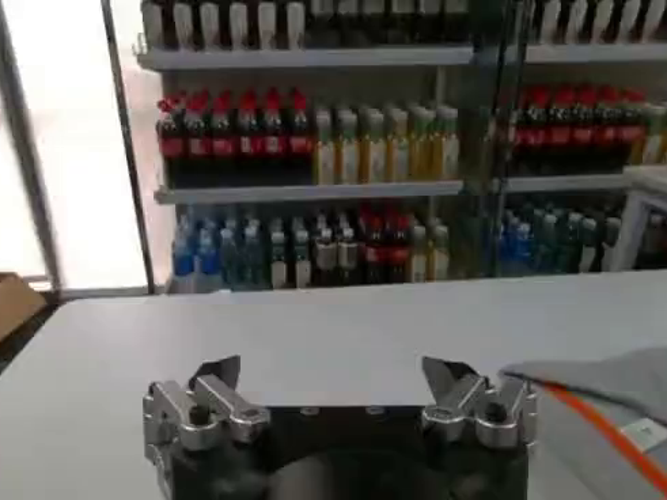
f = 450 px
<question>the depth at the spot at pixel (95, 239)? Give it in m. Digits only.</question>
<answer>1.917</answer>
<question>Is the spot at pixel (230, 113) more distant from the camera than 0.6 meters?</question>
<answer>Yes</answer>
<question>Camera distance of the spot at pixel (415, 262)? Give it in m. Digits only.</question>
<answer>1.415</answer>
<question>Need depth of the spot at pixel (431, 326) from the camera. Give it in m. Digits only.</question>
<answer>0.502</answer>
